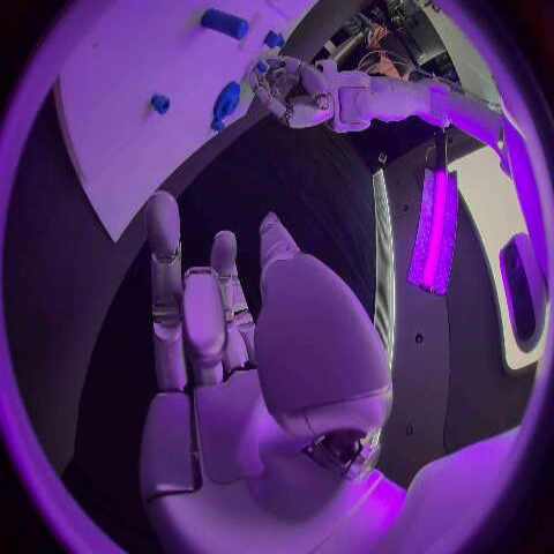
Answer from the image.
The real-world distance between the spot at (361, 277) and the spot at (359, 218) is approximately 0.6 m.
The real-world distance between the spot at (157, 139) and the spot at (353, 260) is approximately 1.5 m.
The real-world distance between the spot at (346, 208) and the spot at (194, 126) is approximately 1.6 m.
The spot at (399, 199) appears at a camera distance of 1.7 m.
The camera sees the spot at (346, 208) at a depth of 1.4 m.
